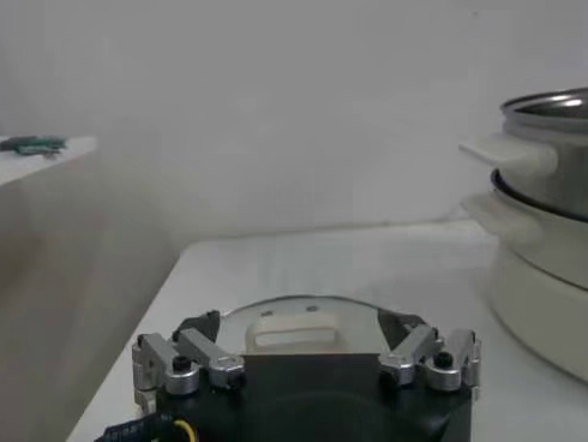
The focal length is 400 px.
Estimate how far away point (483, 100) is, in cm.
61.8
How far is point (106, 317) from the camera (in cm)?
79.8
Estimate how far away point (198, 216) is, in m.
0.71
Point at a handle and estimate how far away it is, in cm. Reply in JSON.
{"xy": [522, 156], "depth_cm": 30.4}
